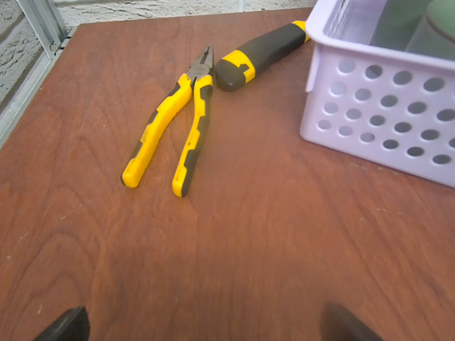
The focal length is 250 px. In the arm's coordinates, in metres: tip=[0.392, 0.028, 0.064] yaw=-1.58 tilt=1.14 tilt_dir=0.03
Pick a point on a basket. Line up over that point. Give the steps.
Basket: at (448, 121)
Spot straight below the gripper: (216, 334)
Offset right in the picture ≈ 0.138 m
Offset up in the picture ≈ 0.090 m
Picture right, in the arm's axes = (cos(yaw), sin(yaw)) = (cos(-1.58), sin(-1.58)) = (-0.009, -1.000)
Picture up, in the arm's axes = (-sin(yaw), cos(yaw)) = (1.000, -0.009)
Move = offset right × picture right + offset up × picture up = 0.138 × (-0.009, -1.000) + 0.090 × (1.000, -0.009) = (0.089, -0.139) m
New position = tip + move = (0.392, 0.028) + (0.089, -0.139) = (0.481, -0.111) m
Length of the move = √(0.089² + (-0.139)²) = 0.165 m
Lined up before moving (within 0.02 m)? 0.165 ≥ 0.02, so no
